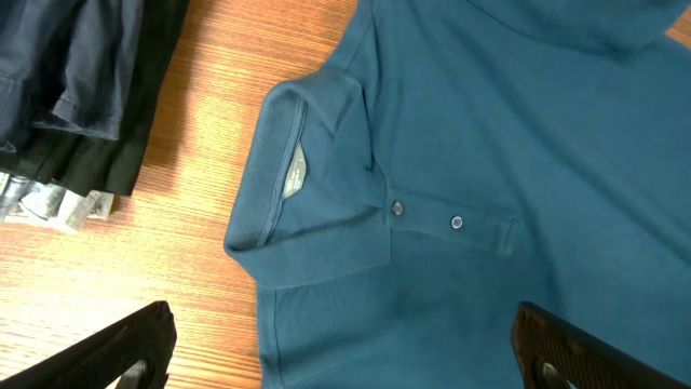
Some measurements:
In a left-to-right scan of the image, is the blue cloth @ <488, 111> met after or before the midpoint?
Answer:
After
Is the pixel column number of the blue cloth @ <488, 111> higher than that of the image's centre column?
Answer:
Yes
